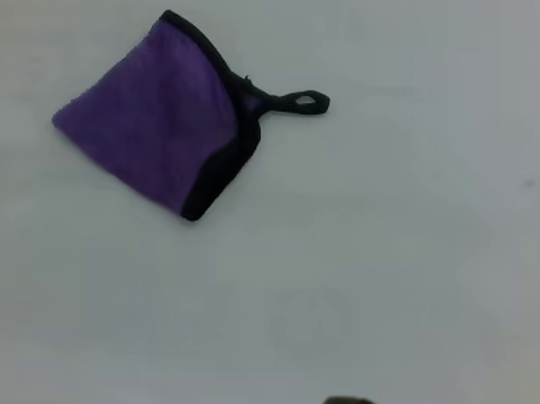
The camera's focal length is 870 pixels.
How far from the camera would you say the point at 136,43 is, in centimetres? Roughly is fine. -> That's 61 cm.
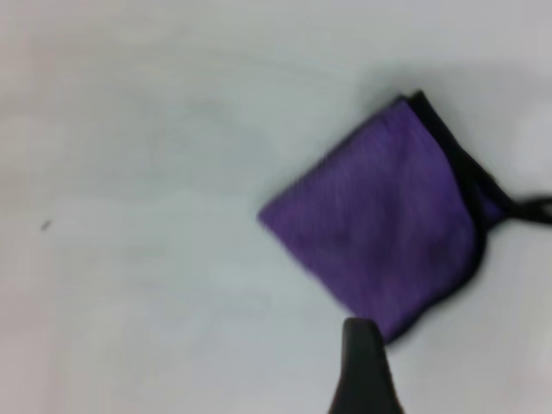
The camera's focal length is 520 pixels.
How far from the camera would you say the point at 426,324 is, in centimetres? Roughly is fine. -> That's 33 cm.
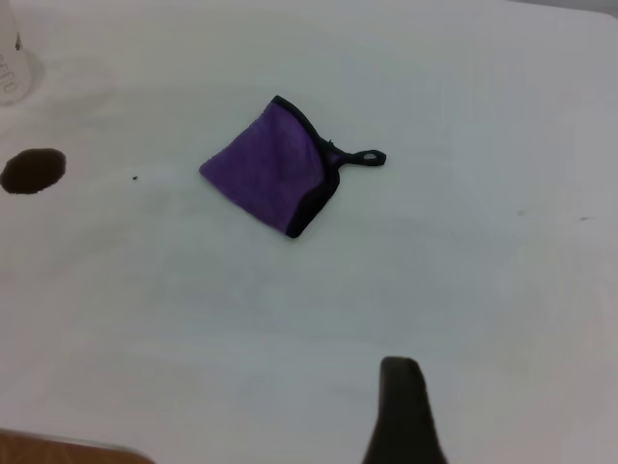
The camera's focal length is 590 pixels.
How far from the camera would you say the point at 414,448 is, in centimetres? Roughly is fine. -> That's 10 cm.
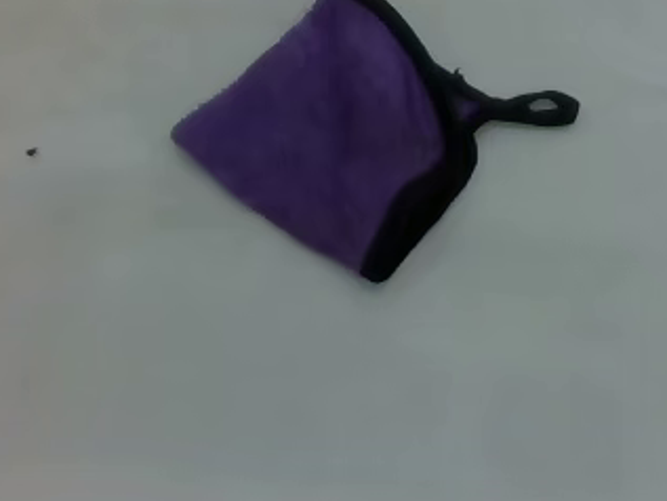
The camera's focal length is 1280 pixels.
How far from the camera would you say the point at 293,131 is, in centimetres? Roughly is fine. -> That's 58 cm.
